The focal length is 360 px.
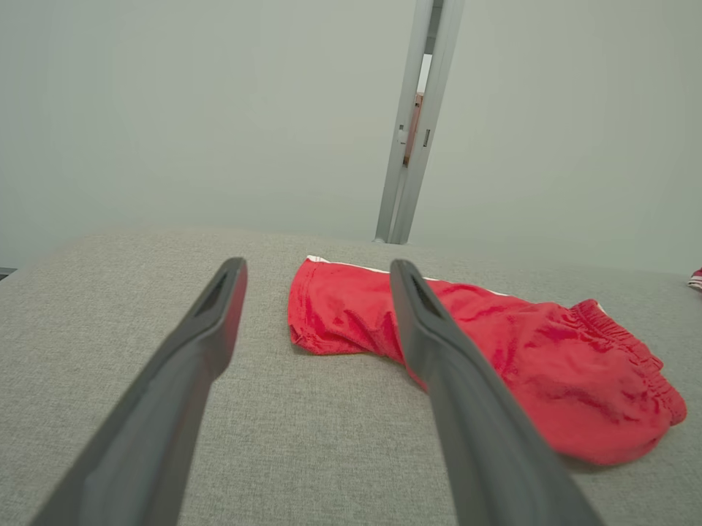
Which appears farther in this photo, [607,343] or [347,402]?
[607,343]

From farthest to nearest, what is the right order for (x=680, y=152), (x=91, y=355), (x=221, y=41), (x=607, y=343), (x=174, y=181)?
(x=680, y=152) → (x=174, y=181) → (x=221, y=41) → (x=607, y=343) → (x=91, y=355)

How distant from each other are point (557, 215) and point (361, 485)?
0.840 m

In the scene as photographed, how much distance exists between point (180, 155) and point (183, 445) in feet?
2.630

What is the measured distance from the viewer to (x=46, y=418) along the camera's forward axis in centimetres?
21.0

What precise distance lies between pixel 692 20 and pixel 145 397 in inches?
41.82

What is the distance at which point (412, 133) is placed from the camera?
765mm

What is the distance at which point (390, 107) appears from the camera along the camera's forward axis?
737 mm

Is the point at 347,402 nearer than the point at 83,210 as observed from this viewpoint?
Yes

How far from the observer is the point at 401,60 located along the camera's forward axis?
2.290 ft

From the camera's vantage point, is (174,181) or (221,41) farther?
(174,181)

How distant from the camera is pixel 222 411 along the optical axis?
0.238 metres

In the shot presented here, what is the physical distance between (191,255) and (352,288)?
20.3 cm

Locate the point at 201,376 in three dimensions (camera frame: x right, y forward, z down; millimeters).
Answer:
(-31, 72, 24)

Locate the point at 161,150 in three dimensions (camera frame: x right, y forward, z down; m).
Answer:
(-0.413, 0.725, -0.248)

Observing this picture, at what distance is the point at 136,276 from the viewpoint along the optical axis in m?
0.361

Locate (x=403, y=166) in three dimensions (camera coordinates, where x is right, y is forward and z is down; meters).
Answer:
(0.114, 0.800, -0.213)

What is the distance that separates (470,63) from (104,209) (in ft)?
2.815

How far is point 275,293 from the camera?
363 mm

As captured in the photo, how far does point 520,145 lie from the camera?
78.6cm

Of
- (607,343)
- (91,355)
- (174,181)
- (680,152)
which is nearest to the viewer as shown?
(91,355)

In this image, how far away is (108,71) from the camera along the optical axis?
643mm

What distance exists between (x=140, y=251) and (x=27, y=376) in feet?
0.671
